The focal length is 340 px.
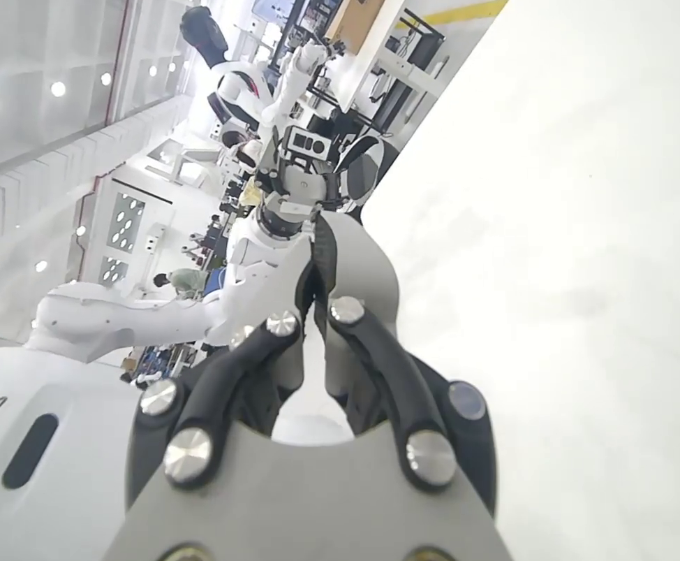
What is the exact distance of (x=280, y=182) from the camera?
0.345m

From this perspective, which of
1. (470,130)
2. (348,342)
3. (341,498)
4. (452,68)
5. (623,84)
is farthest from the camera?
(452,68)

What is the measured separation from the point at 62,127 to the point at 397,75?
4985 millimetres

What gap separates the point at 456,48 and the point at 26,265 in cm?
585.7

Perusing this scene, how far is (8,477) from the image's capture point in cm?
28.9

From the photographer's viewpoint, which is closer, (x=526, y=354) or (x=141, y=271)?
(x=526, y=354)

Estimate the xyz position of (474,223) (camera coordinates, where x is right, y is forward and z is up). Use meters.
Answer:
(0.172, 0.406, 0.076)

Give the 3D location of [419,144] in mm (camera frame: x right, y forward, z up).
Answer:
(157, 592, 266)

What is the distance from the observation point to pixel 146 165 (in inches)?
211.30

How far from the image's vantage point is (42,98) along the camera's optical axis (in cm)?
341.9

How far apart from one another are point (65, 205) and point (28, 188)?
0.795 m

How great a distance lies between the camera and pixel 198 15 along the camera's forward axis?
1.342 meters

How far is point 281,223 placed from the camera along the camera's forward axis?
1.311 feet

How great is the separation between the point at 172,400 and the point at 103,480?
37.5cm

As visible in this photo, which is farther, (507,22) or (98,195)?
(98,195)

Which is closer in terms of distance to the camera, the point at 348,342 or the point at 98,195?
the point at 348,342

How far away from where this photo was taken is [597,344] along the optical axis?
259 millimetres

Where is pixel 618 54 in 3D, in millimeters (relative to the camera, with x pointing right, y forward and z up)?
(276, 300, 225)

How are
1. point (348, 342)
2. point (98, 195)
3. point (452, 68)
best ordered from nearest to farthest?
point (348, 342)
point (452, 68)
point (98, 195)

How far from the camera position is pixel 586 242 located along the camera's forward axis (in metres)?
0.285

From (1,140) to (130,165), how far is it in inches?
79.21

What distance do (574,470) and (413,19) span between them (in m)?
2.567

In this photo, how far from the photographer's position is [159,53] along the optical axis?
4.767 meters
